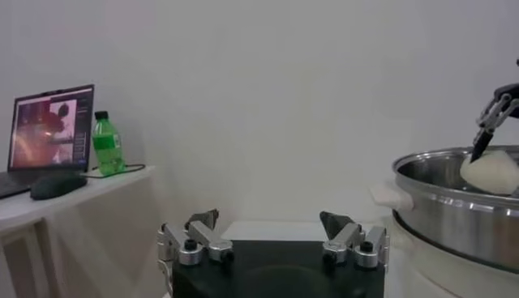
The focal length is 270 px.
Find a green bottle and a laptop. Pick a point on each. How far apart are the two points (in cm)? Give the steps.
Green bottle: pixel (106, 144), depth: about 69.0 cm
Laptop: pixel (50, 128), depth: about 82.1 cm
Offset in the image plane: about 25.8 cm
Depth offset = 82.1 - 69.0 = 13.1 cm
Total distance = sqrt(offset in the image plane^2 + depth offset^2) = sqrt(25.8^2 + 13.1^2) = 28.9 cm
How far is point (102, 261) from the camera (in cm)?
109.2
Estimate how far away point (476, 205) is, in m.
0.276
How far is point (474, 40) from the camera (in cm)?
57.6
